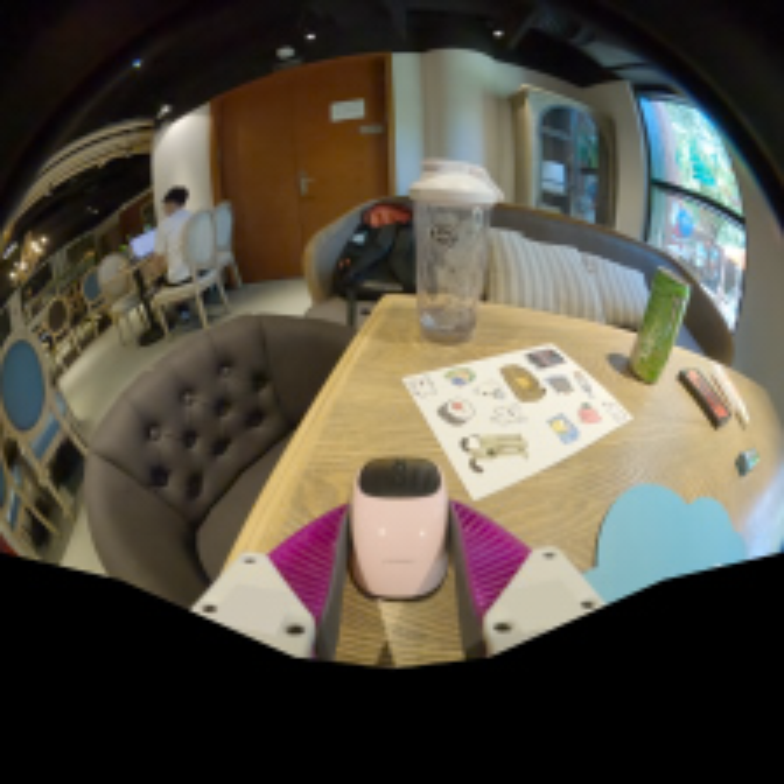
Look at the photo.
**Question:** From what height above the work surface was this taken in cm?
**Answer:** 19.8

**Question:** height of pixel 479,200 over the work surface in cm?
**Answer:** 17.6

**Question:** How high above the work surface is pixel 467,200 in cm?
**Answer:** 17.5

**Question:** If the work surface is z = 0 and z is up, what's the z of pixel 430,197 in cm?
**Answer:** 17.6

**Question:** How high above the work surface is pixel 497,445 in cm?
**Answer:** 0.0

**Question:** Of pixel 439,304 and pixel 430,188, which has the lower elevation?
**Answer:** pixel 439,304

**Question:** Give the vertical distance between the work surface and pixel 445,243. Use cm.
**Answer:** 12.7

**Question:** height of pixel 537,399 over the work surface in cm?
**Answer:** 0.0

